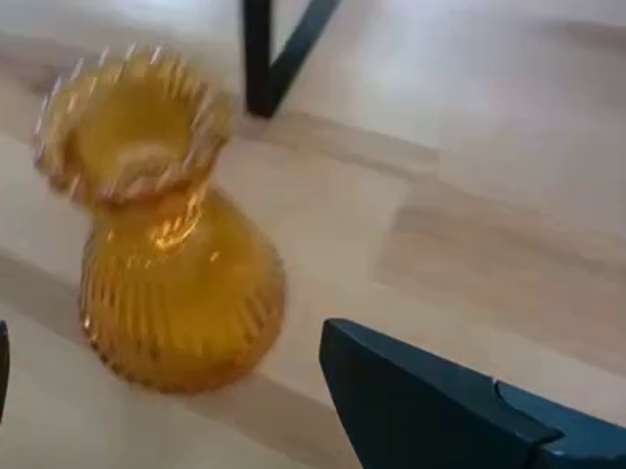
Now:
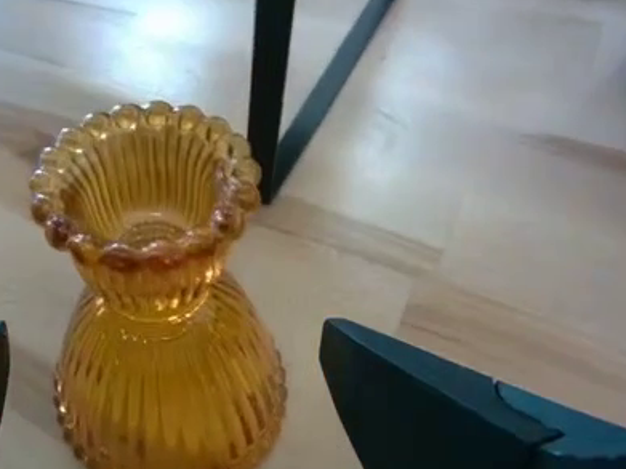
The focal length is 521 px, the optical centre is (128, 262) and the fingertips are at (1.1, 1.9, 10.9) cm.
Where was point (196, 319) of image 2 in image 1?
[191, 239]
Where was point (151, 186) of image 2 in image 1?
[139, 126]
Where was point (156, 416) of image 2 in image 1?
[164, 327]
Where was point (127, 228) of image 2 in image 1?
[123, 163]
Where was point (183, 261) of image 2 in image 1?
[164, 195]
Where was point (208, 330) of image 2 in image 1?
[204, 248]
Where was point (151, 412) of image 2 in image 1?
[159, 323]
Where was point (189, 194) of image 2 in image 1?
[174, 130]
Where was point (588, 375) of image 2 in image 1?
[574, 263]
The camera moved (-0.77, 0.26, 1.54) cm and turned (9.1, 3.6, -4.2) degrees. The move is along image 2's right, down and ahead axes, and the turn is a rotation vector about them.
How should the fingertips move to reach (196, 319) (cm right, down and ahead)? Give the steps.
In image 1: (191, 239)
Lens distortion: small
Without the rotation = (191, 239) rotated by (-9.1, -3.6, 4.2) degrees = (157, 325)
Shift in x = 157 - 196 = -39 px
Pixels from centre = 157 - 128 = 29 px
Depth = (focal length · move right - pixels from centre · move ahead) / shift = (521 · (-0.77) - 29 · 1.54) / (-39) = (-401.17 - 44.66) / (-39) = -445.83 / (-39) = 11.4 cm
Right of the camera = (x - centre x) · depth / focal length = (196 - 128) · 11.4 / 521 = 1.5 cm
Down from the camera = (y - centre y) · depth / focal length = (319 - 262) · 11.4 / 521 = 1.2 cm
From the fingertips = (right, down, depth) - fingertips = (1.5, 1.2, 11.4) - (1.1, 1.9, 10.9) = (0.4, -0.7, 0.5) cm
If I closed now, would that point be between the fingertips? maybe
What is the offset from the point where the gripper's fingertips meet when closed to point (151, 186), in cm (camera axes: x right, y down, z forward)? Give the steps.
In image 1: (139, 126)
Lens distortion: small
Without the rotation = (139, 126) rotated by (-9.1, -3.6, 4.2) degrees = (113, 211)
Shift in x = 113 - 151 = -38 px
Pixels from centre = 113 - 128 = -15 px
Depth = (focal length · move right - pixels from centre · move ahead) / shift = (521 · (-0.77) - (-15) · 1.54) / (-38) = (-401.17 - (-23.1)) / (-38) = -378.07 / (-38) = 9.9 cm
Right of the camera = (x - centre x) · depth / focal length = (151 - 128) · 9.9 / 521 = 0.4 cm
Down from the camera = (y - centre y) · depth / focal length = (186 - 262) · 9.9 / 521 = -1.4 cm
From the fingertips = (right, down, depth) - fingertips = (0.4, -1.4, 9.9) - (1.1, 1.9, 10.9) = (-0.7, -3.3, -1.0) cm
If I closed now, would that point be between the fingertips? no
